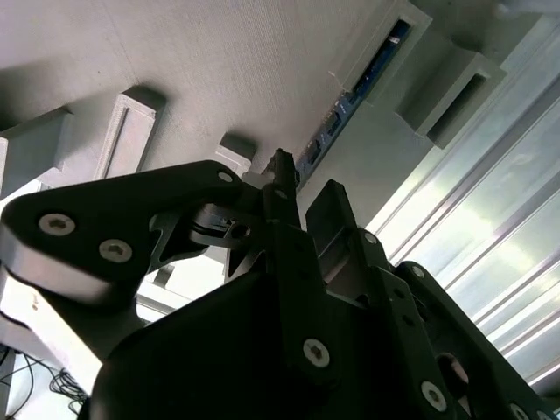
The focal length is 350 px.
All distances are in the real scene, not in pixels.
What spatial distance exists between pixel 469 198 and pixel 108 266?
0.595ft

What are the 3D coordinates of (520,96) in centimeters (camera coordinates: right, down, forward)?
(11.1, -5.1, 15.7)

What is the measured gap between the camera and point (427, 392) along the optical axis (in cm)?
6.6

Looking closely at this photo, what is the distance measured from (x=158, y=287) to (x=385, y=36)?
0.197 m

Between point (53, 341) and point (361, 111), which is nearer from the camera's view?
point (53, 341)

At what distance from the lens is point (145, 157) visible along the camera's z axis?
174mm

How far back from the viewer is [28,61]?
0.503 feet

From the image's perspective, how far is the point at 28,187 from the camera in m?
0.195

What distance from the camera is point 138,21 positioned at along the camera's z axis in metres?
0.143

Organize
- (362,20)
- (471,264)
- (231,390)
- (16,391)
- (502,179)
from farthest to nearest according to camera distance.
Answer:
1. (16,391)
2. (471,264)
3. (502,179)
4. (362,20)
5. (231,390)

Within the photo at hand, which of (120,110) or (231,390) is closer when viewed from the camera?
(231,390)

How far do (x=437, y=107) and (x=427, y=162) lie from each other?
4.6 centimetres

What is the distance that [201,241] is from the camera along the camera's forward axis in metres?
0.107

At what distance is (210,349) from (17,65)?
0.166 m

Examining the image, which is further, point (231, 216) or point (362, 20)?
point (362, 20)

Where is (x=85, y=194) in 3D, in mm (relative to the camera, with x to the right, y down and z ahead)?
(-45, -3, 79)

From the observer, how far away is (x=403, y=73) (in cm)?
14.9

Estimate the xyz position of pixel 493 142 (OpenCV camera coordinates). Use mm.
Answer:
(106, -32, 169)

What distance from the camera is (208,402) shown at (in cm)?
5.5

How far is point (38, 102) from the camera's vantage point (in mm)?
163

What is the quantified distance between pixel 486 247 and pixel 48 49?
9.70 inches

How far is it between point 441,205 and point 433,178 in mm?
18

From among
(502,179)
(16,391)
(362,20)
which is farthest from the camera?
(16,391)
